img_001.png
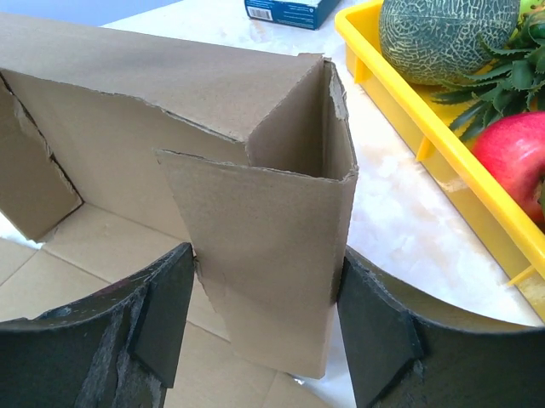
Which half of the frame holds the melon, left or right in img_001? Right.
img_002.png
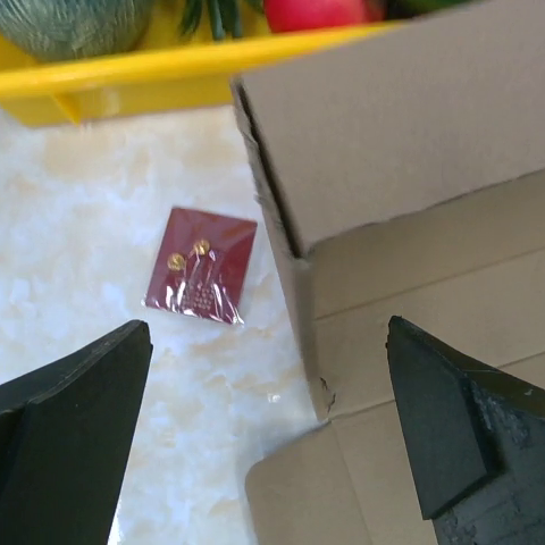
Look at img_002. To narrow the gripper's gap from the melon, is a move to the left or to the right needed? Left.
